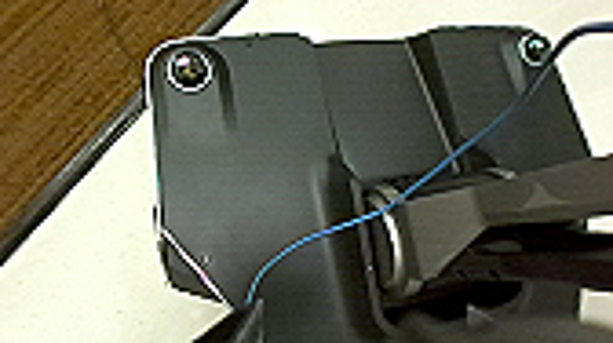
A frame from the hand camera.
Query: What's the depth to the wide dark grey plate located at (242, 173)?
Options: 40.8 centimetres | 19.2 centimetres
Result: 40.8 centimetres
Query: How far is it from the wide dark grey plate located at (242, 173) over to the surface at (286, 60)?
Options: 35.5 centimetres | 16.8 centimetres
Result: 16.8 centimetres
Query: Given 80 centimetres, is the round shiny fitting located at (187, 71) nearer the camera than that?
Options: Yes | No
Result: Yes
